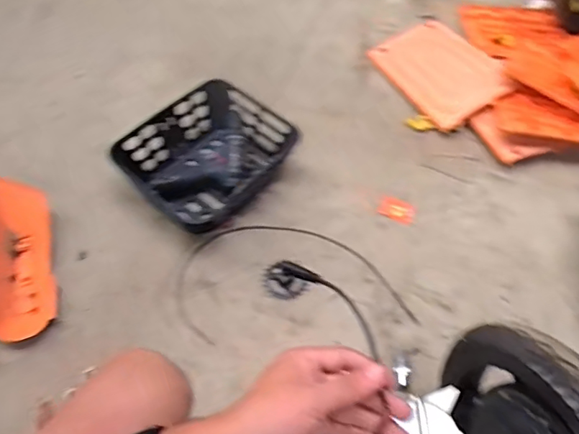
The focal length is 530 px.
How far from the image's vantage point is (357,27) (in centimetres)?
144.4

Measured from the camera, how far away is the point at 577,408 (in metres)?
0.537

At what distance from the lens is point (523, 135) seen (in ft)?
3.946

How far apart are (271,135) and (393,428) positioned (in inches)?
34.17

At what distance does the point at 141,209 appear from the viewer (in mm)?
1096

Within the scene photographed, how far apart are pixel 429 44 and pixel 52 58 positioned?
1.012 m

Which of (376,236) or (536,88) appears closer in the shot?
(376,236)

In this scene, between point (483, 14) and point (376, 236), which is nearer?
point (376, 236)

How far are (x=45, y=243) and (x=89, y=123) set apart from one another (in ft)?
0.937

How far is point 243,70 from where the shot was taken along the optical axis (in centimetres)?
132.3

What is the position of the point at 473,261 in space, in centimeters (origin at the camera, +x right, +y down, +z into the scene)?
(38.0, 9.3, 107.0)

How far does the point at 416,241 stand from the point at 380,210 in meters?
0.102

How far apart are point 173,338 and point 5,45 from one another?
99.1 cm

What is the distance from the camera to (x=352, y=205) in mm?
1125

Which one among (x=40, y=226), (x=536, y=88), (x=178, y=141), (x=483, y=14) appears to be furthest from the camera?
(x=483, y=14)

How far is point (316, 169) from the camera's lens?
3.826 ft

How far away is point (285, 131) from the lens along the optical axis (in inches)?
44.43

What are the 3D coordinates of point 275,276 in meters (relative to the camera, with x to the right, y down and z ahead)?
(-0.027, 0.116, 1.017)

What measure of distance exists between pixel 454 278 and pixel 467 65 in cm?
62.8

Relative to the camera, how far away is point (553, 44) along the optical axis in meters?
1.394

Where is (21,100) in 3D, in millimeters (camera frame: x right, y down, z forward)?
(-623, -272, 1255)

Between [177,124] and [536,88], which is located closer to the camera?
[177,124]

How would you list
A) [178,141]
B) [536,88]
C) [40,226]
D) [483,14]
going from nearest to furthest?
[40,226] → [178,141] → [536,88] → [483,14]
